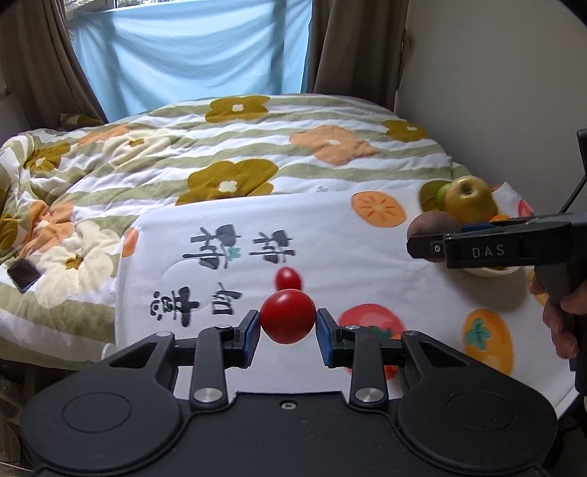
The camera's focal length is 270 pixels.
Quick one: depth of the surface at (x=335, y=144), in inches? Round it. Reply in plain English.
Looking through the camera, the surface at (x=335, y=144) is about 35in away.
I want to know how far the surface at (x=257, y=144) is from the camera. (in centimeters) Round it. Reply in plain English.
The surface at (x=257, y=144) sits 82cm from the camera.
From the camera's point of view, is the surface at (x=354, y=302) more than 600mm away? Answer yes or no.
No
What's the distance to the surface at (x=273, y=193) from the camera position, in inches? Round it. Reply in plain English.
The surface at (x=273, y=193) has a depth from the camera of 26in.
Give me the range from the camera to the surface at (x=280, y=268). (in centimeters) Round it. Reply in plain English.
The distance between the lens and the surface at (x=280, y=268) is 28cm.
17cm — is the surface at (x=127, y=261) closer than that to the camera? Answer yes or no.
No
